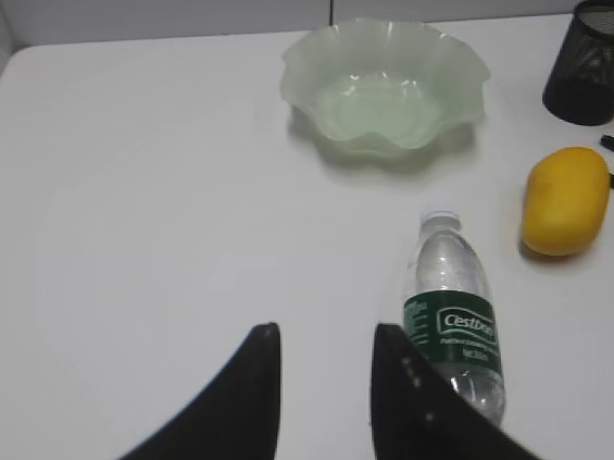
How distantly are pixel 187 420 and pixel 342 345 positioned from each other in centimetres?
32.3

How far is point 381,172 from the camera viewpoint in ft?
1.69

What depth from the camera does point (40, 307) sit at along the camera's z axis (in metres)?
0.42

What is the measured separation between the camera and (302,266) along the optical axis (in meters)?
0.44

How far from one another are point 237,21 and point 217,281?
38.7 centimetres

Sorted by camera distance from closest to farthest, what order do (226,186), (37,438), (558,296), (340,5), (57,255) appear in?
(37,438) → (558,296) → (57,255) → (226,186) → (340,5)

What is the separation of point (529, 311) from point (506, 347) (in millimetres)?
39

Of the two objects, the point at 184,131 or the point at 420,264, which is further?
the point at 184,131

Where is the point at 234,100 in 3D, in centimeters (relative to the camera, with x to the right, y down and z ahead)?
(-8.1, -14.5, 59.6)

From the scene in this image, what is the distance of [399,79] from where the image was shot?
0.60m

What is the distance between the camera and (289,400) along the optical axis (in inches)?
14.51

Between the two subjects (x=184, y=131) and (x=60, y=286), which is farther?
(x=184, y=131)

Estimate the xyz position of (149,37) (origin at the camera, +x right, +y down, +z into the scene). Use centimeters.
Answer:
(-19.9, -24.3, 67.7)

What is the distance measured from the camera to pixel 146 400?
14.57 inches

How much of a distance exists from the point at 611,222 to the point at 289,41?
42.3 cm

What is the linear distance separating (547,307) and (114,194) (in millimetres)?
386

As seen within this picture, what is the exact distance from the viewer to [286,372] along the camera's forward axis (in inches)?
15.04

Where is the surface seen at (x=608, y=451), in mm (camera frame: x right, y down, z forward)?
(192, 141, 344)

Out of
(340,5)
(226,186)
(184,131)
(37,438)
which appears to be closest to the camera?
(37,438)

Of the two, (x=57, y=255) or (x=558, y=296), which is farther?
(x=57, y=255)

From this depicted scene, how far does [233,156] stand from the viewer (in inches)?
21.06

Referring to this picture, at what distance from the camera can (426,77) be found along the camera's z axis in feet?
1.93

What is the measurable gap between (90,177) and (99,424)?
0.25 metres
